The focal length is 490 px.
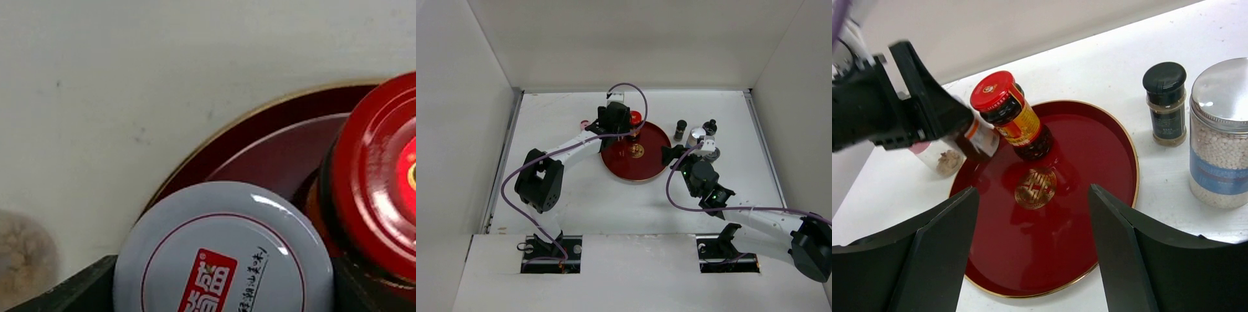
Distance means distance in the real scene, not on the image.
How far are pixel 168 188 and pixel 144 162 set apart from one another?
0.04 m

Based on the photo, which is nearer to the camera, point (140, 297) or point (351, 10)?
point (140, 297)

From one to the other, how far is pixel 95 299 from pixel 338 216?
7.4 centimetres

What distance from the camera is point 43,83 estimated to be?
0.30m

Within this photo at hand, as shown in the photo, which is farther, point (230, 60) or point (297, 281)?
point (230, 60)

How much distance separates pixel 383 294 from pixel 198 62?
8.57 inches

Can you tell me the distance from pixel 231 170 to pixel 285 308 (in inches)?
6.11

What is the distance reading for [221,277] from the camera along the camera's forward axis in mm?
127

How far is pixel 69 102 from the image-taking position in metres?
0.30

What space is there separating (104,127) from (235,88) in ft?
0.27

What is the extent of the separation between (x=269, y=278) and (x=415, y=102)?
0.226 ft

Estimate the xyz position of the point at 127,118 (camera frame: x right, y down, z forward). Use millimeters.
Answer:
(-47, -21, 293)

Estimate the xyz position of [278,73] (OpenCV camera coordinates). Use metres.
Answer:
(0.043, -0.048, 0.295)

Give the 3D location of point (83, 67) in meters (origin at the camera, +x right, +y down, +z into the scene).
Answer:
(-0.073, -0.052, 0.302)

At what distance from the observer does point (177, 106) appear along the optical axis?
0.963 feet

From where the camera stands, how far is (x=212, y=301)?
0.13 meters

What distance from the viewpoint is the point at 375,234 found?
0.14 m

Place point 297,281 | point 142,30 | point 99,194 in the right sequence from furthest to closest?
1. point 142,30
2. point 99,194
3. point 297,281

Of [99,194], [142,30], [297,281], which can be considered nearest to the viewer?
[297,281]

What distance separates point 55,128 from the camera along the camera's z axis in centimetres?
29.4

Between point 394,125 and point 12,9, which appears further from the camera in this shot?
point 12,9

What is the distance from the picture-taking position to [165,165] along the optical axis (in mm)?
285

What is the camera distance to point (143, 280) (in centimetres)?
12.8
